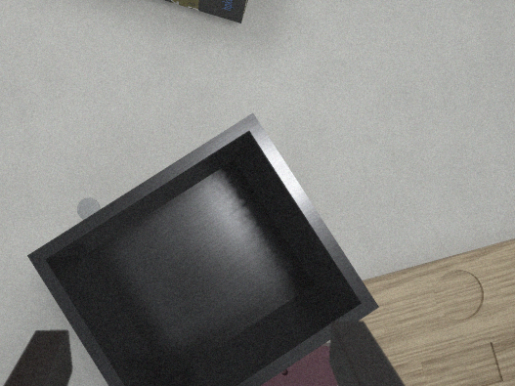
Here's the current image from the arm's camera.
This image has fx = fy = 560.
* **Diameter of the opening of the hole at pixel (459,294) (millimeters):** 45
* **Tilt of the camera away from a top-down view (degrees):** 8
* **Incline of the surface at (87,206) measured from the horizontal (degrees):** 0
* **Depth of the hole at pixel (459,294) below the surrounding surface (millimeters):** 4
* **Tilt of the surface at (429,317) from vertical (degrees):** 90
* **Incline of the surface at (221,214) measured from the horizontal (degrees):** 0
